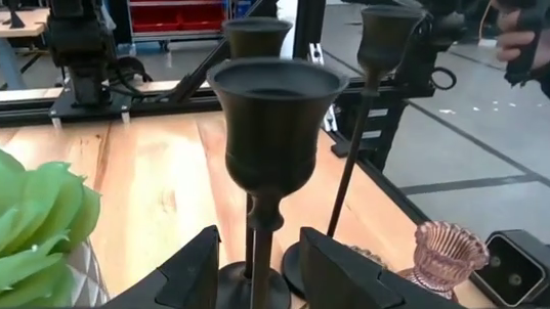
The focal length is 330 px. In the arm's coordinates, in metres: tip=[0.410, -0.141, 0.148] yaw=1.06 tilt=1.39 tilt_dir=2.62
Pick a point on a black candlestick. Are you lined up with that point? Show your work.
Black candlestick: at (390, 20)
Going straight down, the gripper lands at: (261, 245)
Gap right in the picture ≈ 0.069 m
Gap up in the picture ≈ 0.098 m
Picture right, in the arm's axes = (cos(yaw), sin(yaw)) = (cos(1.06), sin(1.06)) = (0.489, 0.872)
Picture up, in the arm's axes = (-sin(yaw), cos(yaw)) = (-0.872, 0.489)
Move = gap right × picture right + gap up × picture up = 0.069 × (0.489, 0.872) + 0.098 × (-0.872, 0.489) = (-0.052, 0.108) m
Goal = tip + move = (0.410, -0.141) + (-0.052, 0.108) = (0.358, -0.033) m
Length of the move = √((-0.052)² + 0.108²) = 0.120 m
Lined up (within 0.02 m)? 0.120 ≥ 0.02, so no
